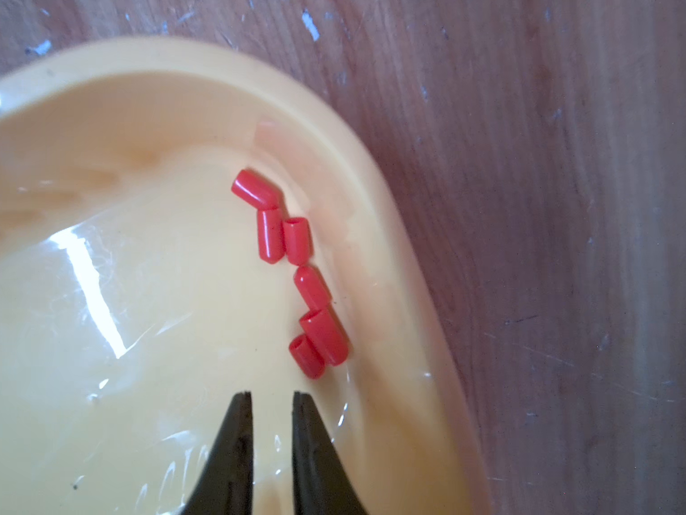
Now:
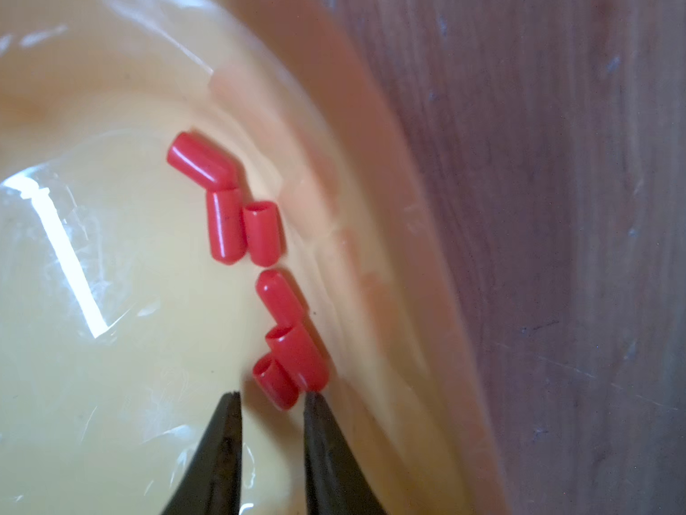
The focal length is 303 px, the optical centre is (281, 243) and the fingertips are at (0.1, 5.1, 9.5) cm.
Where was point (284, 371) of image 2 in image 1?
[313, 347]
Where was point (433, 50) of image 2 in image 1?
[418, 108]
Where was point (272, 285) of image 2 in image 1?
[306, 277]
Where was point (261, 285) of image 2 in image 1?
[298, 277]
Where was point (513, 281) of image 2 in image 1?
[494, 280]
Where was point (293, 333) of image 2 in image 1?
[320, 316]
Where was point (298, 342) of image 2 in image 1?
[323, 324]
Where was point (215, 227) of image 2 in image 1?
[263, 235]
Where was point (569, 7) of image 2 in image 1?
[517, 75]
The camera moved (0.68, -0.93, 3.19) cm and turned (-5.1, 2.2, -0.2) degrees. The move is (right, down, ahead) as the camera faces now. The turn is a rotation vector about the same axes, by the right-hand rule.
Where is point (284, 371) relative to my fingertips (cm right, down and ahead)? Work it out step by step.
Match in image 1: (313, 347)
Lens distortion: small
Without the rotation = (313, 347) rotated by (5.1, -2.2, 0.2) degrees = (300, 317)
Parallax in y = 317 − 371 = -54 px
Pixels from centre = 317 − 243 = 74 px
Depth = (focal length × move down − pixels from centre × move ahead) / parallax = (303 × (-0.93) − 74 × 3.19) / (-54) = (-281.79 − 236.06) / (-54) = -517.85 / (-54) = 9.6 cm
Right of the camera ≈ 0.1 cm
Down from the camera ≈ 3.8 cm
Offset = (right, down, depth) − fingertips = (0.1, 3.8, 9.6) − (0.1, 5.1, 9.5) = (0.0, -1.3, 0.1) cm
Between the fingers? maybe
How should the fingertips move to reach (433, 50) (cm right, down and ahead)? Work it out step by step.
Match in image 1: (418, 108)
Lens distortion: small
Without the rotation = (418, 108) rotated by (5.1, -2.2, 0.2) degrees = (411, 77)
Parallax in y = 77 − 50 = 27 px
Pixels from centre = 77 − 243 = -166 px
Depth = (focal length × move down − pixels from centre × move ahead) / parallax = (303 × (-0.93) − (-166) × 3.19) / 27 = (-281.79 − (-529.54)) / 27 = 247.75 / 27 = 9.2 cm
Right of the camera ≈ 4.6 cm
Down from the camera ≈ -5.5 cm
Offset = (right, down, depth) − fingertips = (4.6, -5.5, 9.2) − (0.1, 5.1, 9.5) = (4.5, -10.6, -0.3) cm
Between the fingers? no
